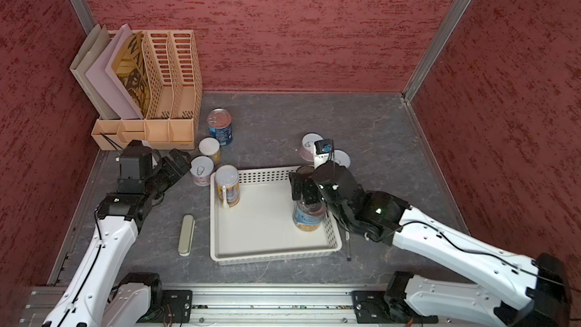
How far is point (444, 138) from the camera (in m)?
1.053
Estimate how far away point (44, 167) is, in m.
0.819
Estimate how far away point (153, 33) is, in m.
1.048
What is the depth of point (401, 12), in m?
0.993
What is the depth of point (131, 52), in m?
1.009
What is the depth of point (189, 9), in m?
0.983
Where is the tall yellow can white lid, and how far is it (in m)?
(226, 175), 0.834 m
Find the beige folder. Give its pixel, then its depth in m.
(99, 36), 0.966 m
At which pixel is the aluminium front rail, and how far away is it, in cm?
(235, 307), 76.6 cm
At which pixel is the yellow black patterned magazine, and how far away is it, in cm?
(132, 68), 101.4 cm
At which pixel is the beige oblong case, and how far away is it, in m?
(188, 222), 0.857 m
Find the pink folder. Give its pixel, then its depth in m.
(103, 74), 0.881 m
